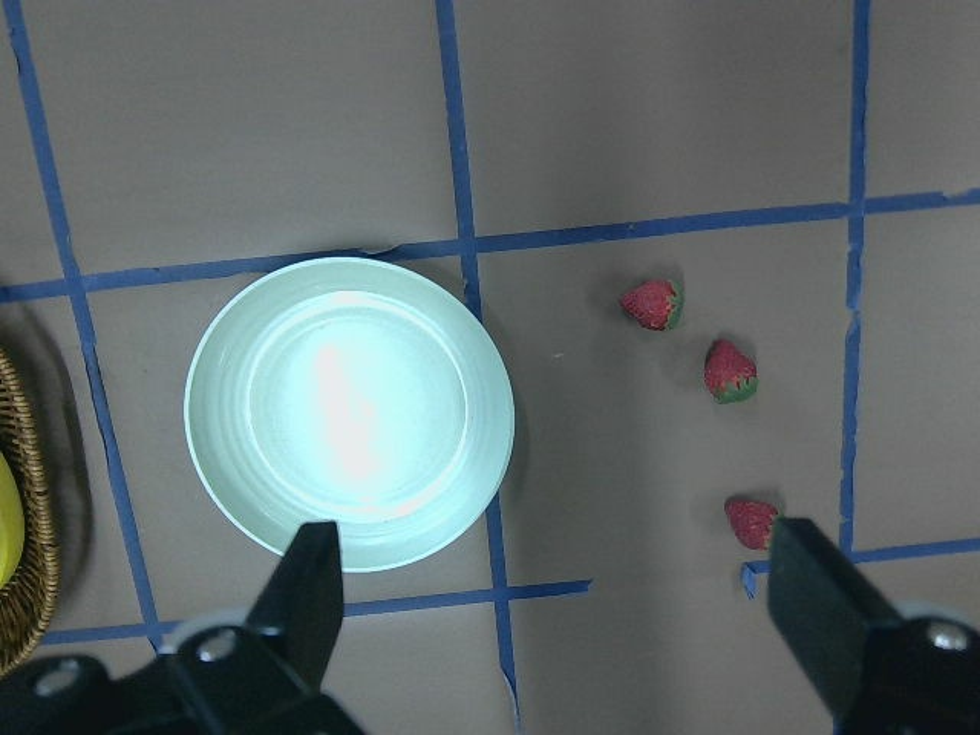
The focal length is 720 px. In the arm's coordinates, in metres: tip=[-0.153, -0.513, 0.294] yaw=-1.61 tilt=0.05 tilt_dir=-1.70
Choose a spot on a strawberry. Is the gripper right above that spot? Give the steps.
Strawberry: at (654, 302)
Going straight down, the gripper lands at: (506, 328)
Gap right in the image: about 0.087 m
Gap up in the image: about 0.017 m
Image right, in the arm's axes = (cos(yaw), sin(yaw)) = (cos(-1.61), sin(-1.61)) = (-0.039, -0.999)
Image up, in the arm's axes = (-sin(yaw), cos(yaw)) = (0.999, -0.039)
Move = gap right * image right + gap up * image up = 0.087 * (-0.039, -0.999) + 0.017 * (0.999, -0.039) = (0.014, -0.088) m
Target = tip + move = (-0.153, -0.513) + (0.014, -0.088) = (-0.139, -0.601) m
Distance to move = sqrt(0.014^2 + (-0.088)^2) = 0.089 m
Lined up (within 0.02 m)? 0.089 >= 0.02, so no
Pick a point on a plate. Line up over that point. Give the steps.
Plate: at (348, 398)
Going straight down, the gripper lands at: (506, 328)
Gap right in the image: about -0.100 m
Gap up in the image: about -0.042 m
Image right, in the arm's axes = (cos(yaw), sin(yaw)) = (cos(-1.61), sin(-1.61)) = (-0.039, -0.999)
Image up, in the arm's axes = (-sin(yaw), cos(yaw)) = (0.999, -0.039)
Move = gap right * image right + gap up * image up = -0.100 * (-0.039, -0.999) + (-0.042) * (0.999, -0.039) = (-0.038, 0.102) m
Target = tip + move = (-0.153, -0.513) + (-0.038, 0.102) = (-0.191, -0.411) m
Distance to move = sqrt((-0.038)^2 + 0.102^2) = 0.109 m
Lined up already (within 0.02 m)? 0.109 >= 0.02, so no
